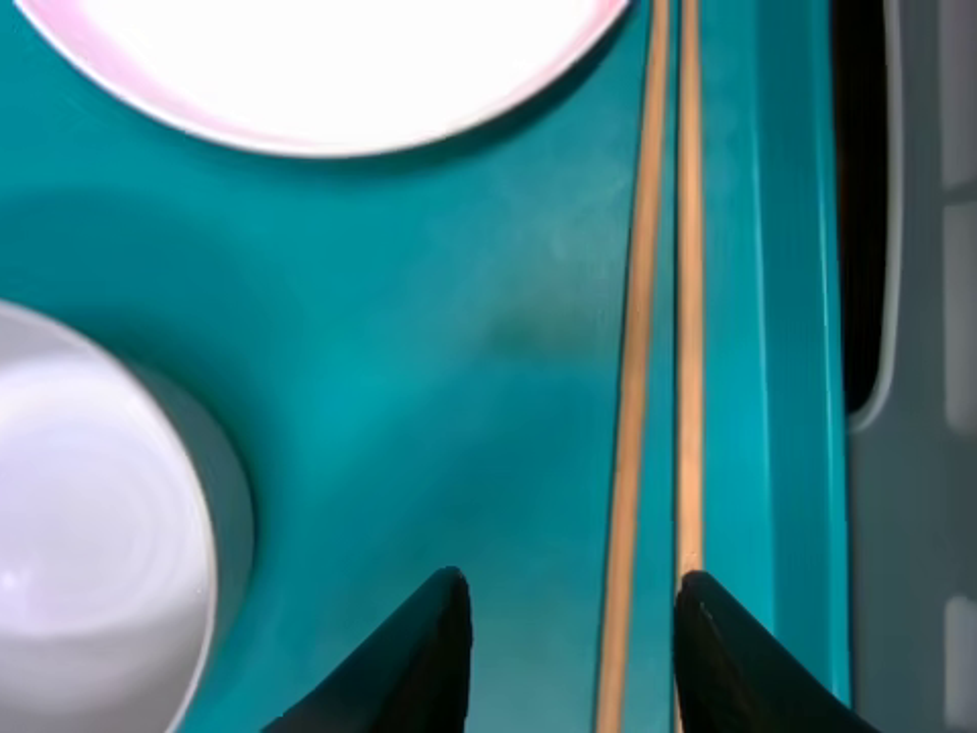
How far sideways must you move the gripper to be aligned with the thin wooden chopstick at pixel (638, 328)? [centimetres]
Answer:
1.9 centimetres to the right
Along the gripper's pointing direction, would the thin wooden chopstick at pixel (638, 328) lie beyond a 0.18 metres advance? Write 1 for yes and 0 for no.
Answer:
0
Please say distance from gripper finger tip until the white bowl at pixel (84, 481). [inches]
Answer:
6.2 inches
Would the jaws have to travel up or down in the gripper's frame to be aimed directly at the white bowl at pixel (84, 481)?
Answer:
down
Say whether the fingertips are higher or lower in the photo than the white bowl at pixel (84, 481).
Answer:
lower
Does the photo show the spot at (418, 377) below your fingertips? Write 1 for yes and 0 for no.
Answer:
0
